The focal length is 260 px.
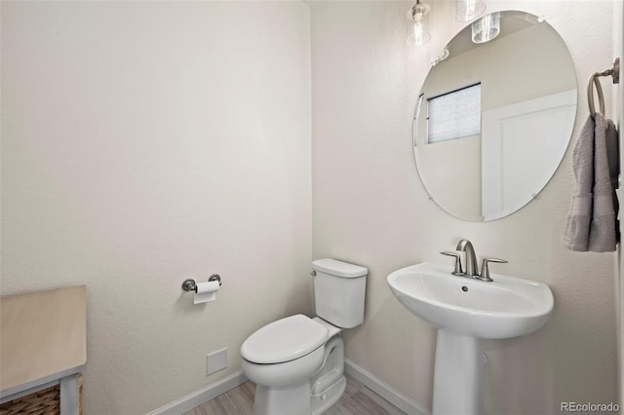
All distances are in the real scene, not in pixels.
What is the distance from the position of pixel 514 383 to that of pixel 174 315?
1604mm

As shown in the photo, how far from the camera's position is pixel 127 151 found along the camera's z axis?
125 centimetres

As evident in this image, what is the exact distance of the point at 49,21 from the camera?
1084 millimetres

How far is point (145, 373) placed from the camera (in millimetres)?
1312

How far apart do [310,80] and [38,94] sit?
151cm

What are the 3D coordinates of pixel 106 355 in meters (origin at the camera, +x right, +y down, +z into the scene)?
(-0.96, 0.69, 1.21)

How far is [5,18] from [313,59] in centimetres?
156

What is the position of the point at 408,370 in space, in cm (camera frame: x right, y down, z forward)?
(52, 88, 139)

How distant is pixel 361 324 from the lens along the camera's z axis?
5.41ft

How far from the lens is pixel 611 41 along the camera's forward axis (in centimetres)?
83

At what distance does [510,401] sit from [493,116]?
119cm

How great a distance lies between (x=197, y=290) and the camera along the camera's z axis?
1.37m

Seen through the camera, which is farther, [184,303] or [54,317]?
[184,303]

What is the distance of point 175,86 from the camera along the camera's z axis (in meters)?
1.38

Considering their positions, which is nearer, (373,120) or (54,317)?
(54,317)

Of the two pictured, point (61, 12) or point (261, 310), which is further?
point (261, 310)

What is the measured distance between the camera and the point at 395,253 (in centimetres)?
144

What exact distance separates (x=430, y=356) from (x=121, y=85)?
2.00 m

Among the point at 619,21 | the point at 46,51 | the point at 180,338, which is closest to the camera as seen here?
the point at 619,21

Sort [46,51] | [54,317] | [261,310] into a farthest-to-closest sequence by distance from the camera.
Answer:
[261,310] > [46,51] > [54,317]

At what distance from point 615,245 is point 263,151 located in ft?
5.18

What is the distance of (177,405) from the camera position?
140 centimetres

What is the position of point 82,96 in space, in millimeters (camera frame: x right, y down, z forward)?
(-1017, -490, 1148)
